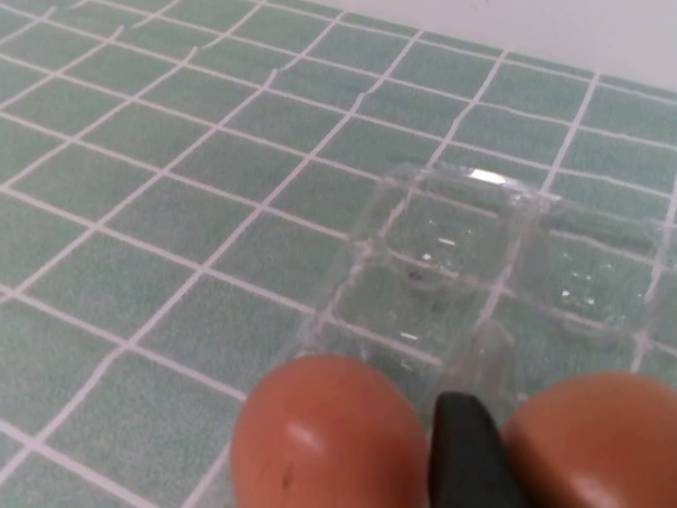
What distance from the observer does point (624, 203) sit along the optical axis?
0.267 meters

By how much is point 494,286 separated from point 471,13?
186 mm

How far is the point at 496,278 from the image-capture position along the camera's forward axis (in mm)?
235

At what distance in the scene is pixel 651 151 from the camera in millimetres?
294

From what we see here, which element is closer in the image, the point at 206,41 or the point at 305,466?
the point at 305,466

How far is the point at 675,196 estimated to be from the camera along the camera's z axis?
0.271 metres

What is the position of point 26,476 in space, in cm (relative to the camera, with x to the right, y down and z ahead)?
(-8.2, 5.9, 17.6)

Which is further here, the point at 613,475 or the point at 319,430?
the point at 319,430

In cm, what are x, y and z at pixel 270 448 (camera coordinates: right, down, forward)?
(-1.3, 3.8, 13.0)

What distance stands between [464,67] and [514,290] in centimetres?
15.6

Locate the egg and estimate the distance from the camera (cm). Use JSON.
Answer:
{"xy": [602, 451], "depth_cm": 10.0}

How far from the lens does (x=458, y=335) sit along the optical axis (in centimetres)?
21.5

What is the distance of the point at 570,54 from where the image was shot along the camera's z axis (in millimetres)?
344

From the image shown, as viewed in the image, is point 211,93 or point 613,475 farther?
point 211,93

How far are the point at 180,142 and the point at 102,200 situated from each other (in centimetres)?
4.7

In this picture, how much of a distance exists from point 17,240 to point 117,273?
42 millimetres

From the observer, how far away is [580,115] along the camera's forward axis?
1.028 feet

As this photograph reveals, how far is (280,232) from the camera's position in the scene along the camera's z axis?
250 mm
